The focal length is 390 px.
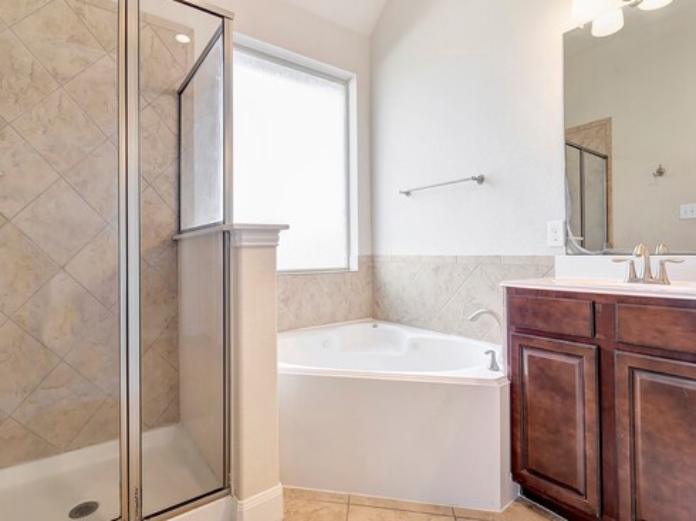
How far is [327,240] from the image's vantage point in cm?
279

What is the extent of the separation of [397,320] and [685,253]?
154cm

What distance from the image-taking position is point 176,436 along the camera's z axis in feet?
5.38

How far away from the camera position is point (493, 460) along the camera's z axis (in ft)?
5.31

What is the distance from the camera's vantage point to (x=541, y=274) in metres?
2.03

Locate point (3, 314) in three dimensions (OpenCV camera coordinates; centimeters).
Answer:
(-148, 23, 156)

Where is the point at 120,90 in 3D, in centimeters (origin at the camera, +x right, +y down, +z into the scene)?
(-85, -64, 137)

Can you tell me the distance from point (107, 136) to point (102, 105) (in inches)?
7.1

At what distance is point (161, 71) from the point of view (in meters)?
1.75

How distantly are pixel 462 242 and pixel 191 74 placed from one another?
67.7 inches

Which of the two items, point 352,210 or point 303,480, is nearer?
point 303,480

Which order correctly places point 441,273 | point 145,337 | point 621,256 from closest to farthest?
point 145,337 → point 621,256 → point 441,273

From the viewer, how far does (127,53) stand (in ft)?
4.39

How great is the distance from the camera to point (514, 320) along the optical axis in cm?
166

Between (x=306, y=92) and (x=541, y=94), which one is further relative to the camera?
(x=306, y=92)

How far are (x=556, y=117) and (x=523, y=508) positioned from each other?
5.73 feet

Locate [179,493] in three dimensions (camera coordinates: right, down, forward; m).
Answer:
(-0.63, 0.86, 1.42)

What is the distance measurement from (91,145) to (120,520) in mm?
1475

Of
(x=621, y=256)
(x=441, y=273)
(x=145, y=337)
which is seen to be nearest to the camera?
(x=145, y=337)

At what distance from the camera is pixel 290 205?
8.56 ft

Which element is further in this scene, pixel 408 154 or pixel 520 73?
pixel 408 154

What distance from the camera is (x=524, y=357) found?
163cm

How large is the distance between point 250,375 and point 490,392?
0.95 m
